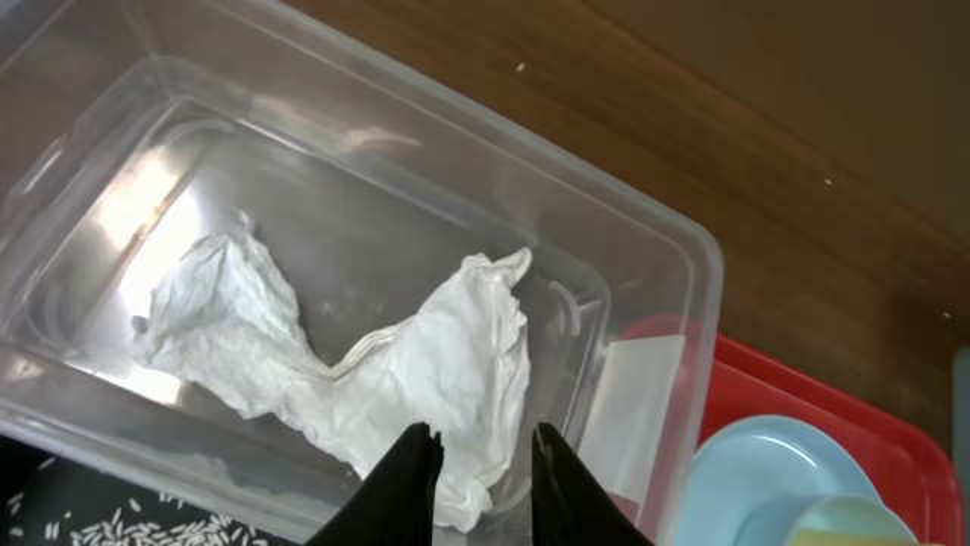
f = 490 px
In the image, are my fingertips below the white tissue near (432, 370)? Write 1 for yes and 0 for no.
1
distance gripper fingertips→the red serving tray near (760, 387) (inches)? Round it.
about 13 inches
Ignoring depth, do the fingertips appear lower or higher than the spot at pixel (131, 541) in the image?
higher
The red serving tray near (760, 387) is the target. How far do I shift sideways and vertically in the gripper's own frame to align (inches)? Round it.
right by 8 inches, down by 6 inches
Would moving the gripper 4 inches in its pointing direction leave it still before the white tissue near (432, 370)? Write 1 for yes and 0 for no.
1
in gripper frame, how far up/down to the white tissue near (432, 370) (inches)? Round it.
down by 3 inches
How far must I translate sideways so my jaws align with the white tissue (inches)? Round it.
left by 1 inch
